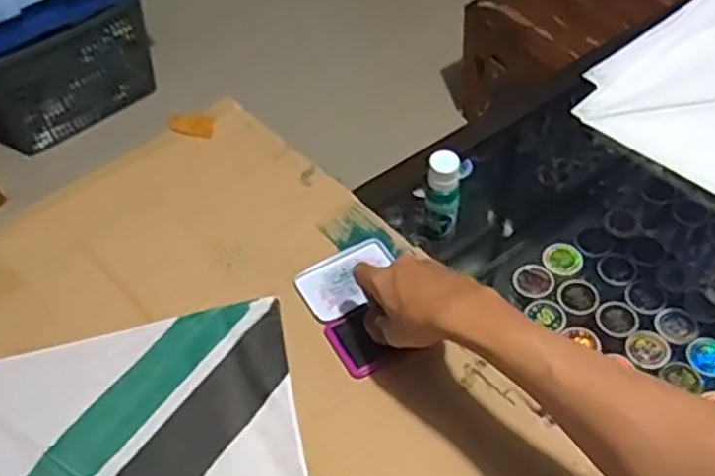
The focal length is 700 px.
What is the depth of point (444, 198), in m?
0.688
